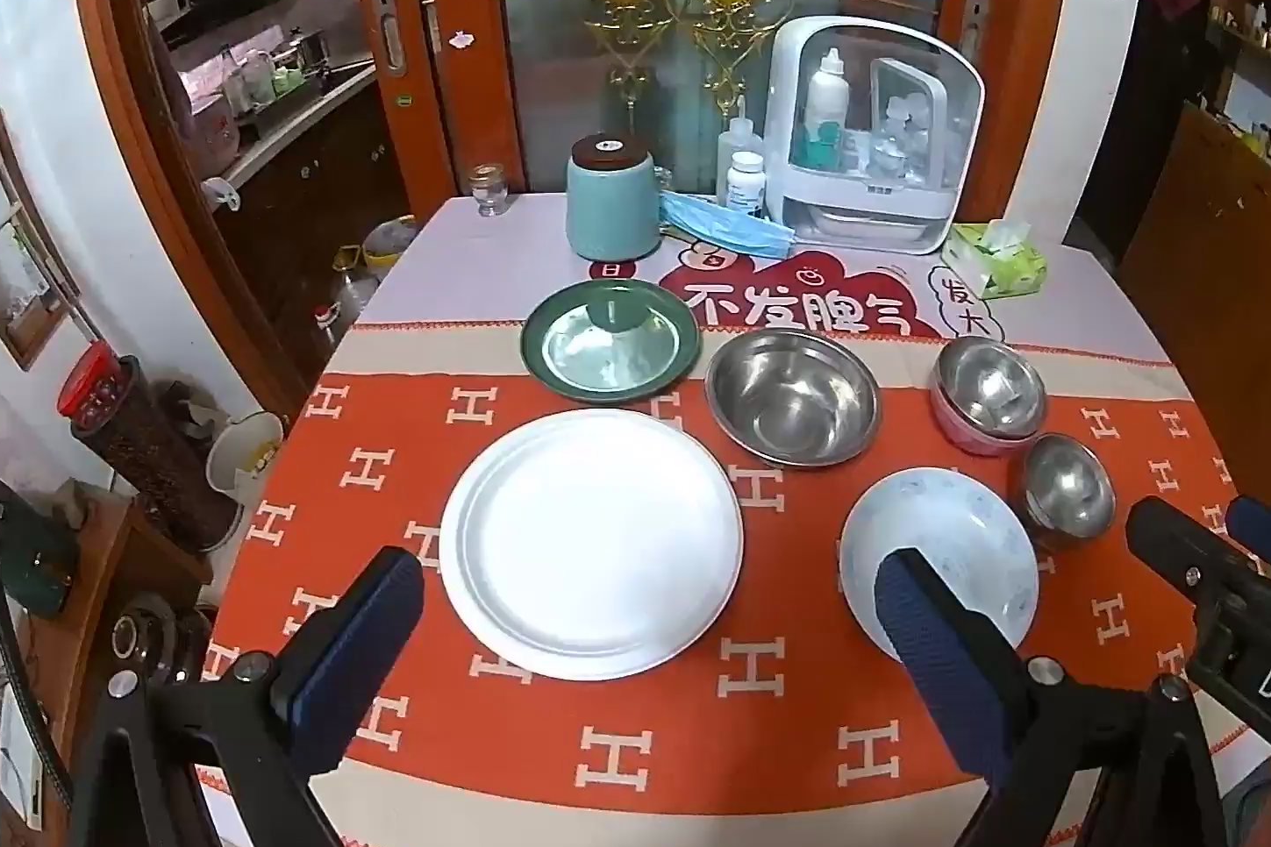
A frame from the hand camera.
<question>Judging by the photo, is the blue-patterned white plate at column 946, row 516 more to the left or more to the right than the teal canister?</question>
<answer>right</answer>
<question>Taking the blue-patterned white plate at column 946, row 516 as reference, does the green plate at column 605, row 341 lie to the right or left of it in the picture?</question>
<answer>left</answer>
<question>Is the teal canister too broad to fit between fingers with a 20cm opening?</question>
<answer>no</answer>
